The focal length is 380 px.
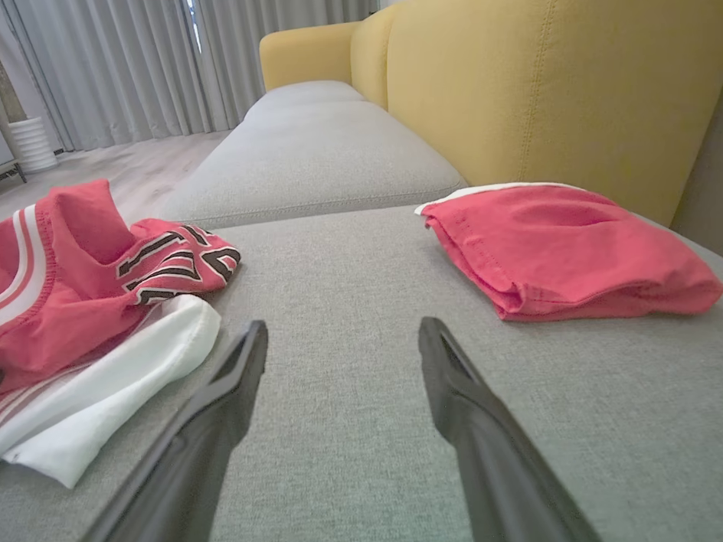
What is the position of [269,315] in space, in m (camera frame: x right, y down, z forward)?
(-0.065, 0.032, 0.261)

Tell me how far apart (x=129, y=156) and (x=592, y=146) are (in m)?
3.168

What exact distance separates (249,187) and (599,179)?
1.801ft

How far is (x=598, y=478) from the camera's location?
6.30 inches

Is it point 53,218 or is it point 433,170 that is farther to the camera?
point 433,170

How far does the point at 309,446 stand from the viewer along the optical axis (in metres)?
0.177

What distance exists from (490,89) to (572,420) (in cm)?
57.7

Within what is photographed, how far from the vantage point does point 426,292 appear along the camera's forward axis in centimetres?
28.1

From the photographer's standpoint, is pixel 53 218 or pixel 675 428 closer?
pixel 675 428

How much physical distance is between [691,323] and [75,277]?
38.8 cm

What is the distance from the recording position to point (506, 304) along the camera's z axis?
0.813 feet

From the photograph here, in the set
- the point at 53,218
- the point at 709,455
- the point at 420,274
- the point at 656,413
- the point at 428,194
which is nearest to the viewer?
the point at 709,455

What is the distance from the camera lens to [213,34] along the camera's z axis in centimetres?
315.3

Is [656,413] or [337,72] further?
[337,72]

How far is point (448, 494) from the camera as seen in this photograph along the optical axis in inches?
6.17

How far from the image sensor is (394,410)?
0.193 metres

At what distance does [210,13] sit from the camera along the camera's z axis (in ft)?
10.129

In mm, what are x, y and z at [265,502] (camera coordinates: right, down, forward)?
(-42, 102, 155)

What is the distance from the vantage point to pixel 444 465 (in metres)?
0.167

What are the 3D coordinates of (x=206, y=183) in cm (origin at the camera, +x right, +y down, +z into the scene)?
(-28.1, -15.9, 68.0)

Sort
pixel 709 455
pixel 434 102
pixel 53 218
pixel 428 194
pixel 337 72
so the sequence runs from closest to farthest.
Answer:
pixel 709 455 < pixel 53 218 < pixel 428 194 < pixel 434 102 < pixel 337 72

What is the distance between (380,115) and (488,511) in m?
1.183

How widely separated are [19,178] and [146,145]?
966 millimetres
